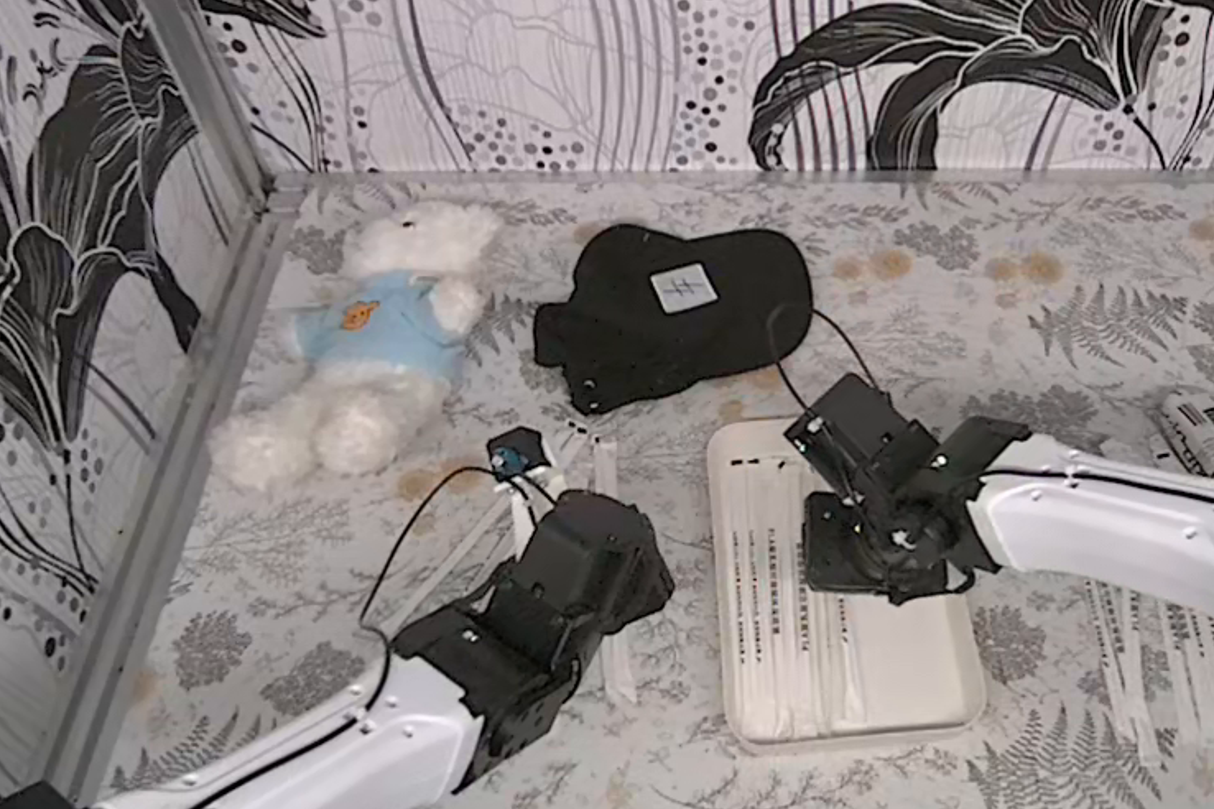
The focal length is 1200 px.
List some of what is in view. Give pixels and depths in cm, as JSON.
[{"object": "white teddy bear blue shirt", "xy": [372, 380], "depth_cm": 100.2}, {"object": "black cap", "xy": [645, 313], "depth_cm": 108.7}]
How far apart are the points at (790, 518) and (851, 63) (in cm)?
46.6
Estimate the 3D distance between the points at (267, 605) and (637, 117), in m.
0.570
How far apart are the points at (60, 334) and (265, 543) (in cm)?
22.9
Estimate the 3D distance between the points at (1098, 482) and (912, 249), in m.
0.592
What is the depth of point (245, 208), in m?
1.274
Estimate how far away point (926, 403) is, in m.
1.072
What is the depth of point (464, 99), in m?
1.207
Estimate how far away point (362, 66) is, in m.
1.176
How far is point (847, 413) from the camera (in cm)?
74.2
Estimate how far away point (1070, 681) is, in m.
0.904
